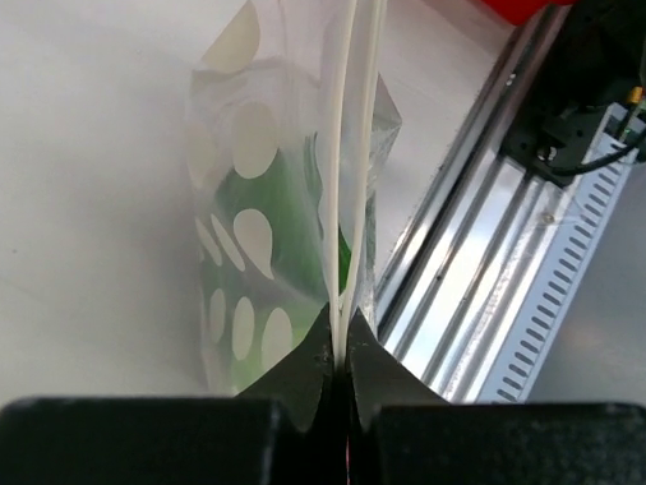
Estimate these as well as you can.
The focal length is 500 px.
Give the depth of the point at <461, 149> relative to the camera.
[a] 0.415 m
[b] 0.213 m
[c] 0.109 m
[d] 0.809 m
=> a
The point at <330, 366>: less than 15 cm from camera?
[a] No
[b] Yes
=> b
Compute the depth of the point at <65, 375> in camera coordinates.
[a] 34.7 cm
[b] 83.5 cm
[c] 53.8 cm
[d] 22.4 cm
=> a
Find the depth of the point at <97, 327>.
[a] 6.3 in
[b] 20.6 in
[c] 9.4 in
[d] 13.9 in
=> d
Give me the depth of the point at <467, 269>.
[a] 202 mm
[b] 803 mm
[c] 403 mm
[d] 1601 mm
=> c
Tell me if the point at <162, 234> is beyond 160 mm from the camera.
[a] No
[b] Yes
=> b
